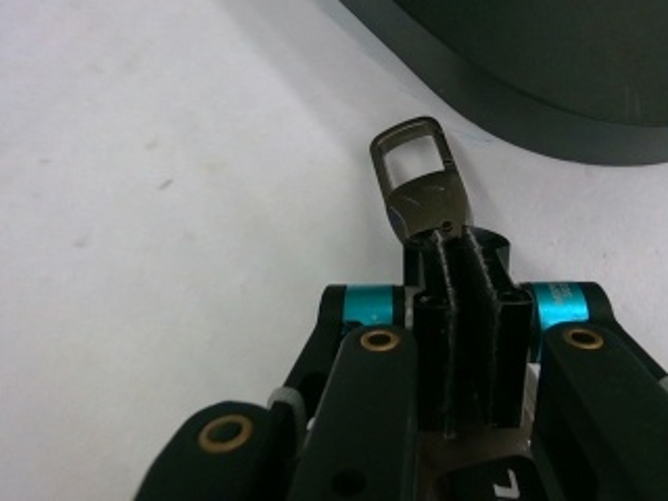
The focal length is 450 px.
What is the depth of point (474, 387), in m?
0.087
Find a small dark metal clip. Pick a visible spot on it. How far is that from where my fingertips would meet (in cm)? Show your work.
Where the fingertips would meet: pixel (440, 285), depth ~ 11.2 cm
Small dark metal clip: pixel (418, 182), depth ~ 10.6 cm
Forward = object depth - fingertip depth = 10.6 - 11.2 = -0.6 cm
Right of the fingertips ~ -0.5 cm
Down from the fingertips ~ -2.4 cm
Total distance = sqrt(forward**2 + right**2 + down**2) = sqrt((-0.6)**2 + (-0.5)**2 + (-2.4)**2) = 2.5 cm
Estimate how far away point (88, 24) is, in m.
0.155
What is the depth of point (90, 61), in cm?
15.3
